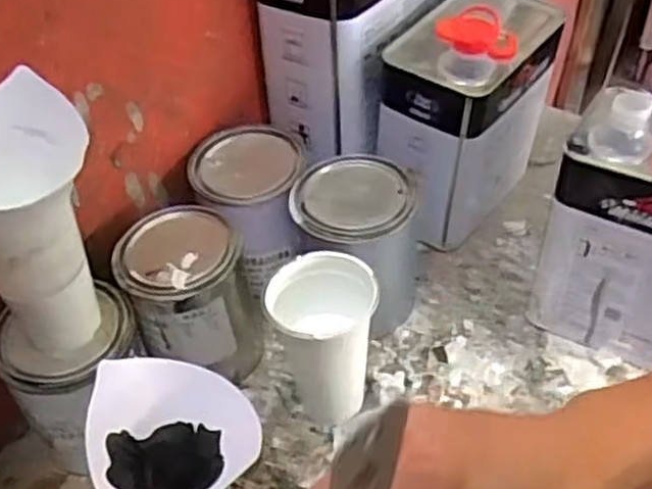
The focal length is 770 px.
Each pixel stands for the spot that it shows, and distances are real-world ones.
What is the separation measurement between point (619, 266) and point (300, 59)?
326 mm

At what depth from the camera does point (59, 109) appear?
480 millimetres

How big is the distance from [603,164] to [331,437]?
29.7cm

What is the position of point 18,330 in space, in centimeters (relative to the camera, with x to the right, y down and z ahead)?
(-21.9, 6.1, 53.6)

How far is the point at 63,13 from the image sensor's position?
55.6cm

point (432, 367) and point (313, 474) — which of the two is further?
point (432, 367)

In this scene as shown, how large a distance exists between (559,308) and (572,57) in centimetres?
60.7

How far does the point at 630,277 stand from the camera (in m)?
0.622

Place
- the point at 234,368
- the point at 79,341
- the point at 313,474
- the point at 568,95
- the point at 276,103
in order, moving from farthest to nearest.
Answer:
the point at 568,95 → the point at 276,103 → the point at 234,368 → the point at 313,474 → the point at 79,341

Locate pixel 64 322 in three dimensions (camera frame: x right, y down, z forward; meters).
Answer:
(-0.183, 0.054, 0.527)

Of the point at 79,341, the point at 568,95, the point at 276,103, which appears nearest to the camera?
the point at 79,341

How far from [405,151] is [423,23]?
114mm

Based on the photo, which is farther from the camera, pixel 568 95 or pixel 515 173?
pixel 568 95

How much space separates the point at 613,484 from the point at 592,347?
0.402 meters

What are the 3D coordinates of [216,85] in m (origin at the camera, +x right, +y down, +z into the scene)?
(-0.101, -0.145, 0.717)

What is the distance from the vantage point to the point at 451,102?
0.661 m

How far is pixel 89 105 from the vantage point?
0.598 meters

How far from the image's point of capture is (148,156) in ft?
2.205

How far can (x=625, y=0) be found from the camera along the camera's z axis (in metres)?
1.148

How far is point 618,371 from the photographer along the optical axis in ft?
2.165

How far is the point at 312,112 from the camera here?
746 mm

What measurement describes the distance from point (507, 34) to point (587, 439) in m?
0.495

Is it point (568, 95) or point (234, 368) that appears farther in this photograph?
point (568, 95)
